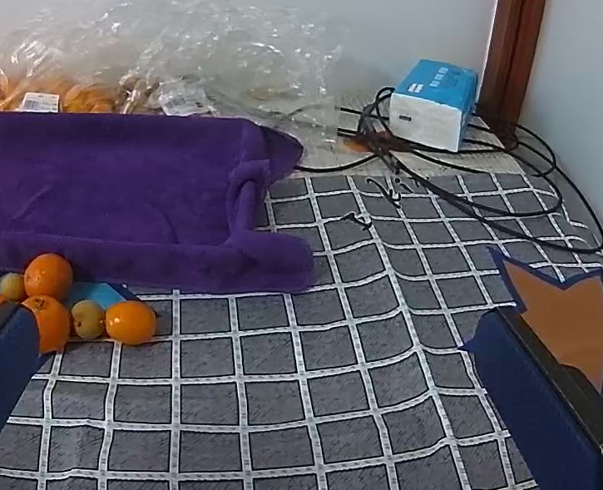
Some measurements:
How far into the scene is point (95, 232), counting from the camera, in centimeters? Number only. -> 42
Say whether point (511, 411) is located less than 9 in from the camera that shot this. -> yes
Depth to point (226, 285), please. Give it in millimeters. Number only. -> 393
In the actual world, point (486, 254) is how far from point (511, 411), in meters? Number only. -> 0.37
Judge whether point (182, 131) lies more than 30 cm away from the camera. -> yes
